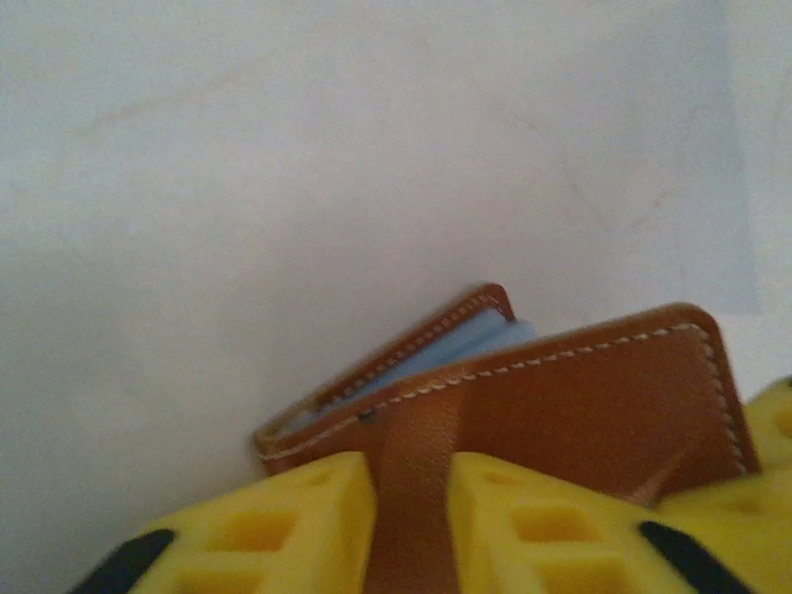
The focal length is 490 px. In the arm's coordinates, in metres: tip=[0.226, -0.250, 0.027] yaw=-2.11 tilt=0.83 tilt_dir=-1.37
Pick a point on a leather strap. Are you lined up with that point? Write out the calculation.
Leather strap: pixel (415, 427)
Going straight down, the gripper lands at: (404, 477)
Offset right in the image ≈ 0.000 m
Offset up in the image ≈ 0.009 m
Image right, in the arm's axes = (cos(yaw), sin(yaw)) = (cos(-2.11), sin(-2.11)) = (-0.513, -0.858)
Image up, in the arm's axes = (-sin(yaw), cos(yaw)) = (0.858, -0.513)
Move = offset right × image right + offset up × image up = 0.000 × (-0.513, -0.858) + 0.009 × (0.858, -0.513) = (0.008, -0.005) m
Goal = tip + move = (0.226, -0.250) + (0.008, -0.005) = (0.234, -0.255) m
Length of the move = √(0.008² + (-0.005)²) = 0.009 m
Lined up (within 0.02 m)? 0.009 < 0.02, so yes
